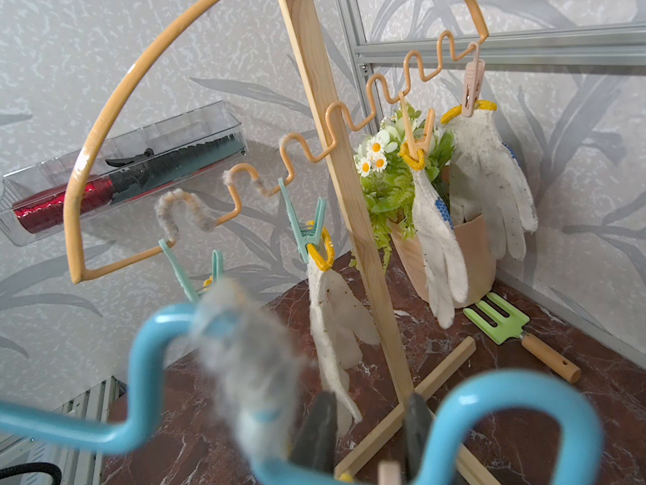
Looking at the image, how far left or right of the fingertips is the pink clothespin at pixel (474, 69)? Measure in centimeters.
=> 11.6cm to the right, roughly.
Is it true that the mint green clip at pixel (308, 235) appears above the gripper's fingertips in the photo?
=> Yes.
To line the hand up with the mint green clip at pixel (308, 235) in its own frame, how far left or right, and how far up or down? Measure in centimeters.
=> Shift 5.3cm to the left and 6.3cm down.
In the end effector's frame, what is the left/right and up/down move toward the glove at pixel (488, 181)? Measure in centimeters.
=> You'd move 15.3cm to the right and 7.9cm down.
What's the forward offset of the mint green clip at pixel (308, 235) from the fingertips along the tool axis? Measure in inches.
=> 7.7in or so.
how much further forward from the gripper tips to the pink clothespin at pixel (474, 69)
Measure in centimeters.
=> Still 34.4cm.
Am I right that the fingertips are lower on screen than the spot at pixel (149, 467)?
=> No.
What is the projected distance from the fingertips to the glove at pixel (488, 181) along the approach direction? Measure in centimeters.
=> About 34.9cm.
